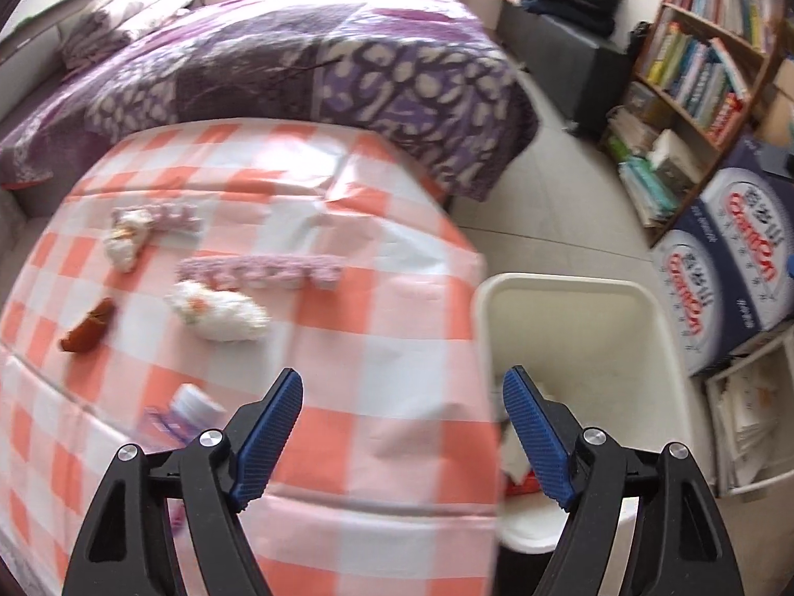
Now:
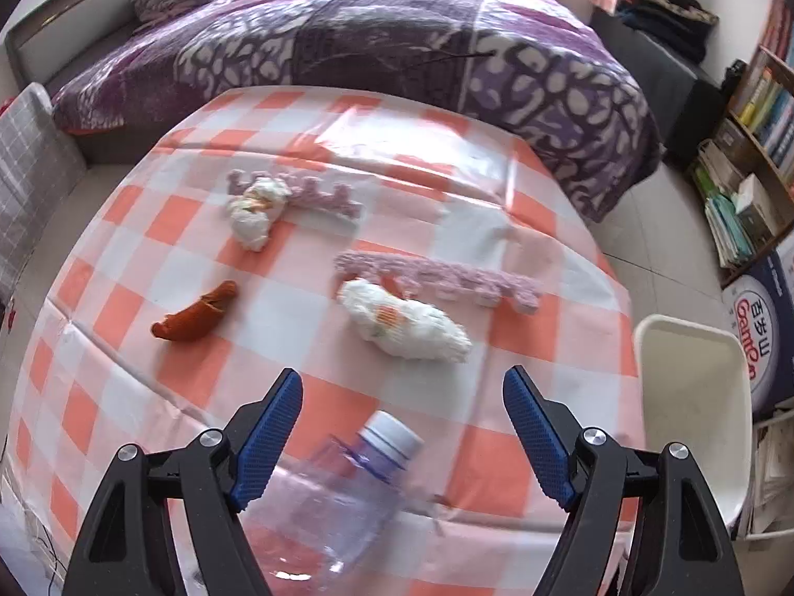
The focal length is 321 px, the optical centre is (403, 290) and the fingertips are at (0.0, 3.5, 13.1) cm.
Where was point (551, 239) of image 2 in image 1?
[373, 218]
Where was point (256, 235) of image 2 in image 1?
[122, 258]
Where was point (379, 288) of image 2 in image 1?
[198, 285]
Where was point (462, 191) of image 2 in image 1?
[288, 191]
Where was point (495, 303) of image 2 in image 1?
[297, 284]
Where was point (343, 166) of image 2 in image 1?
[193, 190]
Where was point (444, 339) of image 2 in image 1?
[236, 319]
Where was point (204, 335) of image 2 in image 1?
[95, 344]
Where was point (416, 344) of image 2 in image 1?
[218, 327]
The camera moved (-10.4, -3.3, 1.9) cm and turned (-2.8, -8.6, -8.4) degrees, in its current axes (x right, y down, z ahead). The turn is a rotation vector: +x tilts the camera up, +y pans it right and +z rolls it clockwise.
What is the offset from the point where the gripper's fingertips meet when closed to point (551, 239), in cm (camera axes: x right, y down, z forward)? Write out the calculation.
Match in image 1: (373, 218)
Lens distortion: too large to triangulate
Depth by eye ~ 25.4 cm
Right of the camera ~ 12.8 cm
Down from the camera ~ -4.4 cm
Offset = (right, down, depth) - fingertips = (12.8, -4.4, 25.4) - (0.0, 3.5, 13.1) = (12.8, -7.9, 12.3) cm
If I closed now, would that point be between the fingertips? no
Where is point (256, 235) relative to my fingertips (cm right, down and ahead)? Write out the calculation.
Match in image 1: (122, 258)
Lens distortion: too large to triangulate
Depth by eye ~ 22.7 cm
Right of the camera ~ -11.3 cm
Down from the camera ~ -4.2 cm
Offset = (right, down, depth) - fingertips = (-11.3, -4.2, 22.7) - (0.0, 3.5, 13.1) = (-11.3, -7.7, 9.6) cm
If I closed now, would that point be between the fingertips? no
